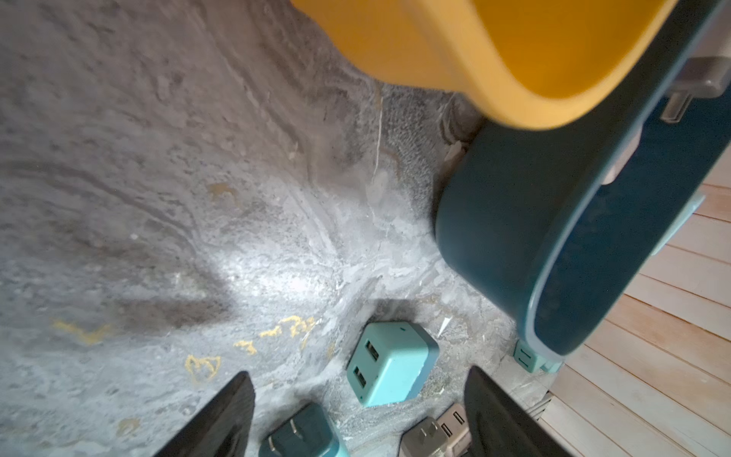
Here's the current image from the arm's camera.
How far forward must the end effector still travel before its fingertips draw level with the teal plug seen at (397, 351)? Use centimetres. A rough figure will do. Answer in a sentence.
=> The remaining forward travel before the fingers are even with the teal plug seen at (397, 351) is 4 centimetres.
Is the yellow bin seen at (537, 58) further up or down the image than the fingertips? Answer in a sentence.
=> In the image, the yellow bin seen at (537, 58) appears further up.
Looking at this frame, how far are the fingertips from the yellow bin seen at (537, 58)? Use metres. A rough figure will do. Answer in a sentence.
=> The gap between the jaw tips and the yellow bin seen at (537, 58) is about 0.11 metres.
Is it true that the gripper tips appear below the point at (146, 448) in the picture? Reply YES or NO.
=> NO.
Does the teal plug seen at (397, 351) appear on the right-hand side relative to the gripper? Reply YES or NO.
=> YES
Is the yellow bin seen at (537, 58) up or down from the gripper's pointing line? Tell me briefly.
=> Move up.
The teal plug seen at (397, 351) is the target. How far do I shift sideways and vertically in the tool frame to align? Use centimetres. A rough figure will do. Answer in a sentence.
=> The gripper should go 2 centimetres to the right and 3 centimetres down.
